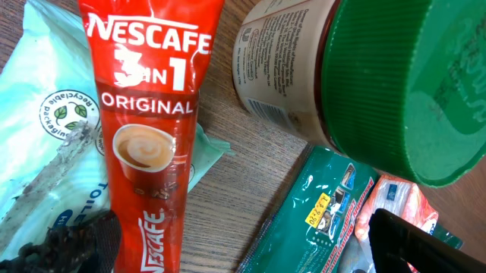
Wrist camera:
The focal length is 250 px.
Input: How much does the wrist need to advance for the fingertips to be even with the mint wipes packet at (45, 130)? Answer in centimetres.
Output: about 0.7 centimetres
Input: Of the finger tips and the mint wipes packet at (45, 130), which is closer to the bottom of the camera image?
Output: the finger tips
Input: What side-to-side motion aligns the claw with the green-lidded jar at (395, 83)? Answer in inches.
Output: right by 1.3 inches
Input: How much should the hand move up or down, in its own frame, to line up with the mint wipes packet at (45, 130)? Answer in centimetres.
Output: up by 3.7 centimetres
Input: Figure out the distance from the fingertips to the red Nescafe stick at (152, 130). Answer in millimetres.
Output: about 50 millimetres
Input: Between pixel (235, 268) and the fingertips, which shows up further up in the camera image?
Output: the fingertips
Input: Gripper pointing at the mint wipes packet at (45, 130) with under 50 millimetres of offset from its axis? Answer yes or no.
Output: no
